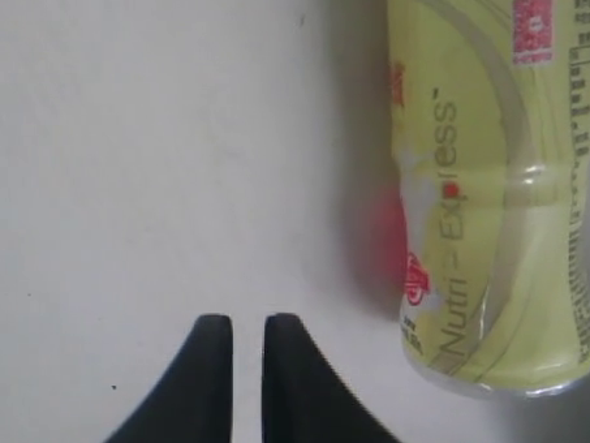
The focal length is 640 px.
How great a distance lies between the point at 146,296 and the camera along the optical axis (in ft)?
0.74

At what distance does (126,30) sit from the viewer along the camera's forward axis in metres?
0.20

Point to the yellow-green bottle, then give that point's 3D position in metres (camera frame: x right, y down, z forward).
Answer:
[489, 145], at (0.058, -0.023, 0.198)

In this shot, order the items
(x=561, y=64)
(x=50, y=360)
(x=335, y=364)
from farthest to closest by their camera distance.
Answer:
(x=335, y=364) > (x=50, y=360) > (x=561, y=64)

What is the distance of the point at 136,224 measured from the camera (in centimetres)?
22.0

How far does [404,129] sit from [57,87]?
0.11 m

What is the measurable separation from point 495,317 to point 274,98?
104 millimetres

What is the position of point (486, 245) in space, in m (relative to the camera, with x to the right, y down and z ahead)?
(0.059, 0.007, 0.206)

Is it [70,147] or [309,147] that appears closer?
[70,147]

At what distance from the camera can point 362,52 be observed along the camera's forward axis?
0.24 m

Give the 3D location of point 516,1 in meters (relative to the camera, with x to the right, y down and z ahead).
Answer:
(0.062, -0.062, 0.185)

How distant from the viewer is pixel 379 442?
0.08m

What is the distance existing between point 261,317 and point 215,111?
80 mm

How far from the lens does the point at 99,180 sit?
21.2 cm

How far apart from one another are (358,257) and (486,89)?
88 mm

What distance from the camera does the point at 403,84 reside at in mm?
214

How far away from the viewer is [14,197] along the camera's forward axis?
7.95 inches

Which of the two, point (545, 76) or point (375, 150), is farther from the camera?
point (375, 150)
